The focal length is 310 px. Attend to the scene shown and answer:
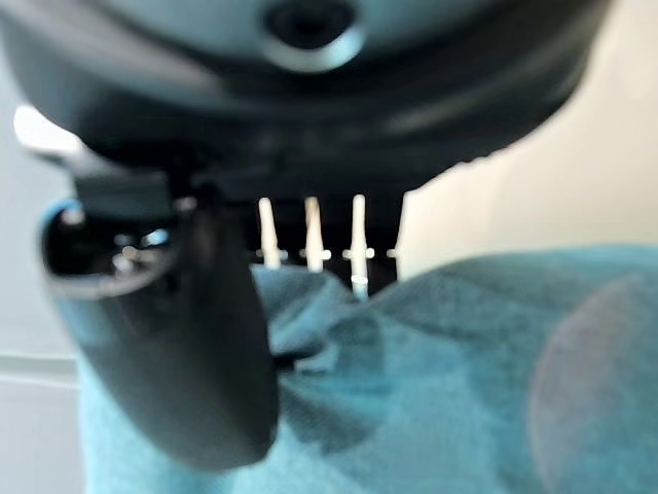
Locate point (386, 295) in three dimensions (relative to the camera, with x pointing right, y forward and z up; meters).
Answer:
(0.022, 0.119, -0.014)

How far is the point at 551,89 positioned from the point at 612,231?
11.22 inches

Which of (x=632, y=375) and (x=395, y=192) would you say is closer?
(x=395, y=192)

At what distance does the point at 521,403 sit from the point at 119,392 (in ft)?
0.402

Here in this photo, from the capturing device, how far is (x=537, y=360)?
0.365 feet

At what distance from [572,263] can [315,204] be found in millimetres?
98

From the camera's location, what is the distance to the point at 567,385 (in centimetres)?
10.8

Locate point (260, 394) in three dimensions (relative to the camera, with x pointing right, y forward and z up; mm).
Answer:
(-19, 87, -38)

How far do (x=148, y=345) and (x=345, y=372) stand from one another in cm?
6.9

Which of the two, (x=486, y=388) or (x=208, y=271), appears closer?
(x=208, y=271)

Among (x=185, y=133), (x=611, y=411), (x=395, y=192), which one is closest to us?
(x=185, y=133)

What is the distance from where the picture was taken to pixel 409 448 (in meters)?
0.112

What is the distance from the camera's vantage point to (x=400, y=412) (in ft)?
0.378

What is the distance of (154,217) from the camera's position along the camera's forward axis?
6.7cm

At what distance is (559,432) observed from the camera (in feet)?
0.336

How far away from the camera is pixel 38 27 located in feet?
0.126

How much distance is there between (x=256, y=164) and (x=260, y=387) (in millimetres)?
60

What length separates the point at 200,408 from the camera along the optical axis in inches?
3.08

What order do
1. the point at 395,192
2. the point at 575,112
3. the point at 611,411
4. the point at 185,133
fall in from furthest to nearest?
the point at 575,112, the point at 611,411, the point at 395,192, the point at 185,133

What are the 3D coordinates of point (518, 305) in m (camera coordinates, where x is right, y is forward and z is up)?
(0.071, 0.115, -0.017)

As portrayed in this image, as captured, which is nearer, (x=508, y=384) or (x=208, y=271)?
(x=208, y=271)

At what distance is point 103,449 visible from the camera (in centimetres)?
11.1

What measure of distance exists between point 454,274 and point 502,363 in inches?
1.40
